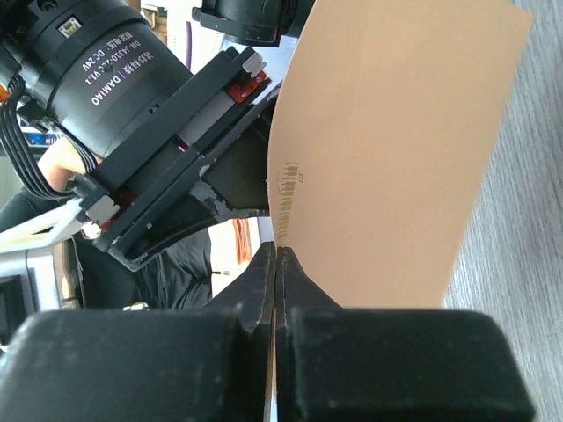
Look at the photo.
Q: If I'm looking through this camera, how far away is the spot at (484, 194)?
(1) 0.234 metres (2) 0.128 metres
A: 1
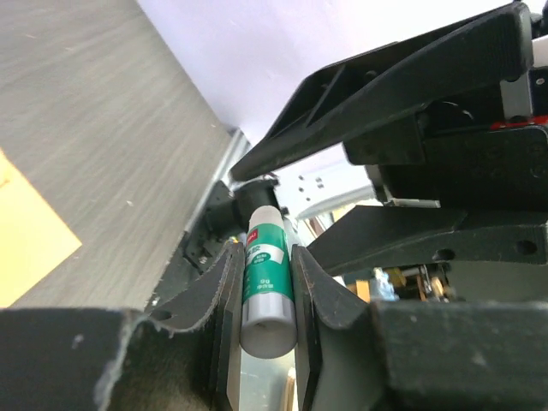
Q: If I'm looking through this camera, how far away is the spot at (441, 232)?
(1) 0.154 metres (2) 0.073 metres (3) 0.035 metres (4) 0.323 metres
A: 1
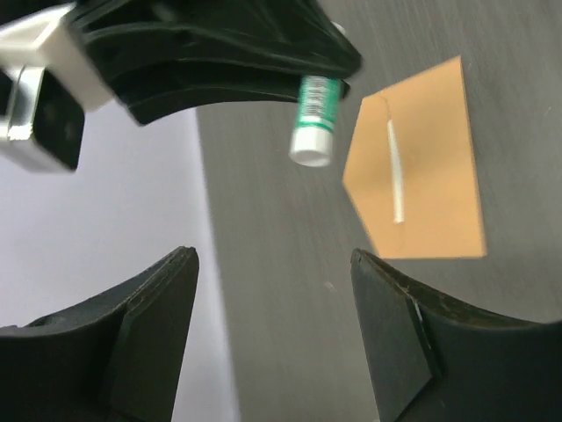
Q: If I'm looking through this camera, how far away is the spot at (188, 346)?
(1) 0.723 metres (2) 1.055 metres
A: 1
